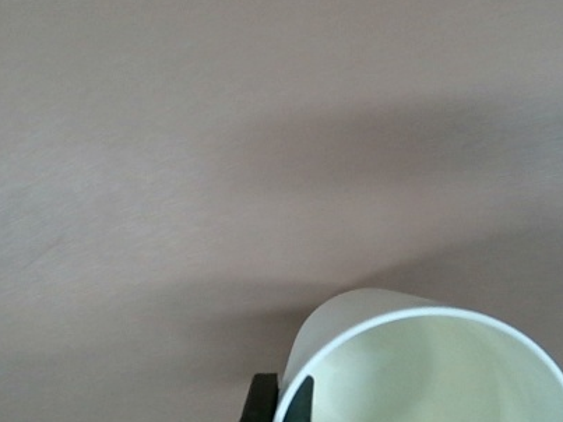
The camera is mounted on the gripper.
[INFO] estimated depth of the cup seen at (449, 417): 19 cm
